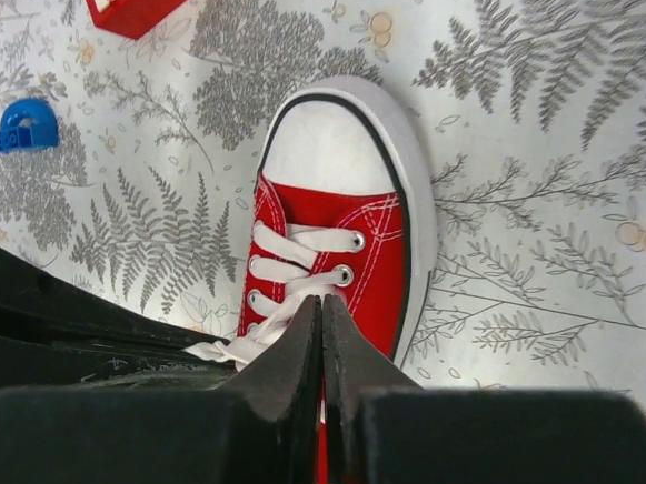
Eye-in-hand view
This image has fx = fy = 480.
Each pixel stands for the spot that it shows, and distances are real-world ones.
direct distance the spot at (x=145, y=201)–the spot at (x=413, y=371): 205 millimetres.
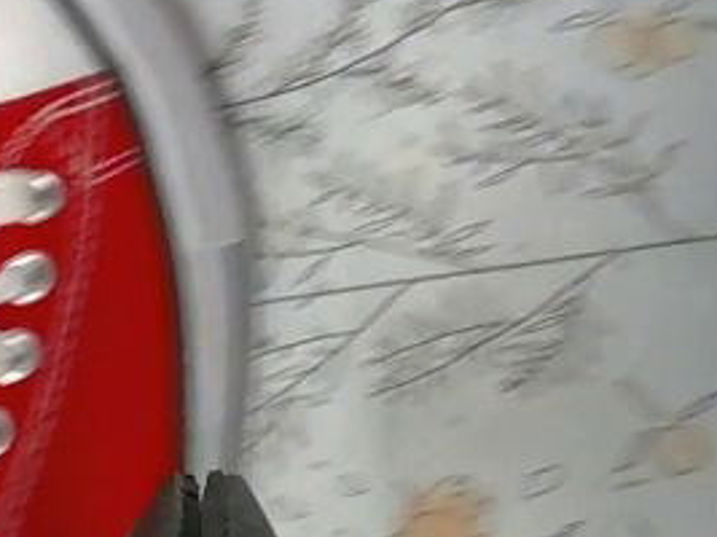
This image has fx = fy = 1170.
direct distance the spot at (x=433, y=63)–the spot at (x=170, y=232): 64 millimetres.
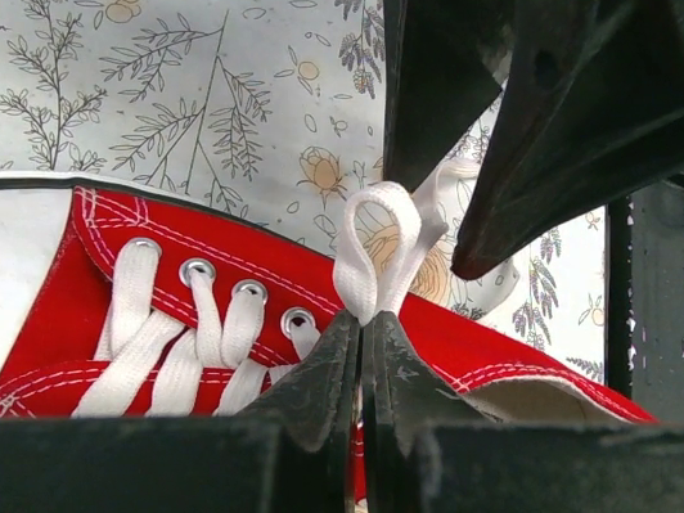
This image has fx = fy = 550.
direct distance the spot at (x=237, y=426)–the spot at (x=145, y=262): 130 millimetres.
